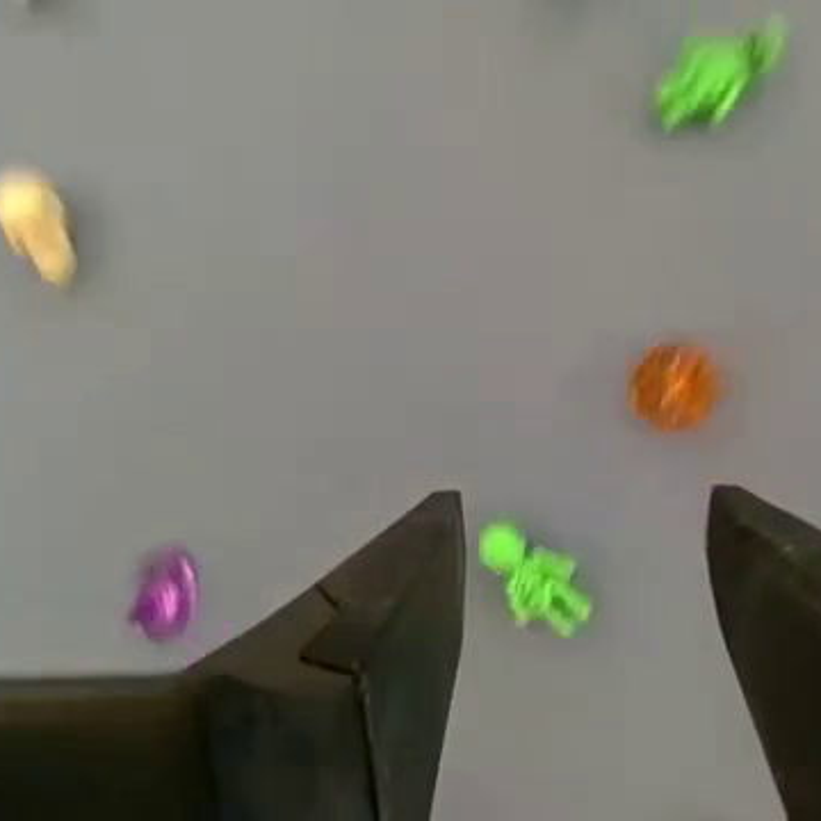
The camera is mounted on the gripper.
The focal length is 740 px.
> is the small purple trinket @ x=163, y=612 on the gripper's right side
no
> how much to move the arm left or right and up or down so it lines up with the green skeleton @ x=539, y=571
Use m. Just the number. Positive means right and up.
[-0.004, -0.056]
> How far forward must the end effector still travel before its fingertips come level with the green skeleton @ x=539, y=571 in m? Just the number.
0.076
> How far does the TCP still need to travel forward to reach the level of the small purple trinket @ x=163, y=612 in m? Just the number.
0.070
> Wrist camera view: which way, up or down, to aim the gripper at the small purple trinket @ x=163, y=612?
down
